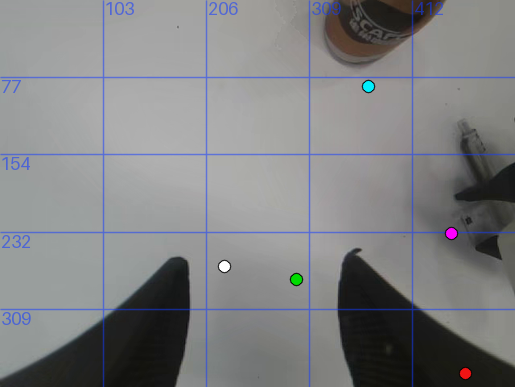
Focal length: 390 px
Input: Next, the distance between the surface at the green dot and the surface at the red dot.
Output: Approx. 24.9cm
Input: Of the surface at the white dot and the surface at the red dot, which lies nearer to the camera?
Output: The surface at the red dot
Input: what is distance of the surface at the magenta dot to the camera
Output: Approx. 32.9cm
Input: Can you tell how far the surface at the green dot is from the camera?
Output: Approx. 30.9cm
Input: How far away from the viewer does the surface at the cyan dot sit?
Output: Approx. 32.2cm
